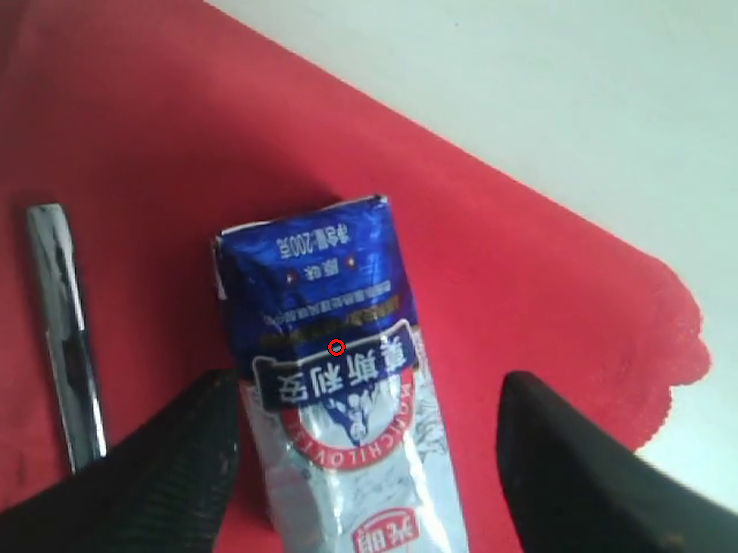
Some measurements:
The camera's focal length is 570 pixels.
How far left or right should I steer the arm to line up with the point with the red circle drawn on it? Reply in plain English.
Roughly 0.7 cm to the left.
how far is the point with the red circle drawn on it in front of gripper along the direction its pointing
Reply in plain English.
Close to 2.0 cm.
